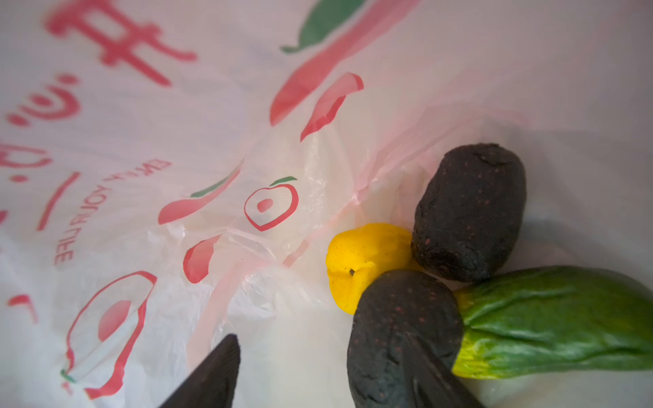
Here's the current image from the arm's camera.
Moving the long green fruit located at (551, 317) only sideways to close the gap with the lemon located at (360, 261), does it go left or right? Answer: left
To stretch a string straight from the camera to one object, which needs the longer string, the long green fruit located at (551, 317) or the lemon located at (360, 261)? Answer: the lemon
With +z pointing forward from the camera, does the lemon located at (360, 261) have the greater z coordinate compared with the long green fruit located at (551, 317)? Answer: yes
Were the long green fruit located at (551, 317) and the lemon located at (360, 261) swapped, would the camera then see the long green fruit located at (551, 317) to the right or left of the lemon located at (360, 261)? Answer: left
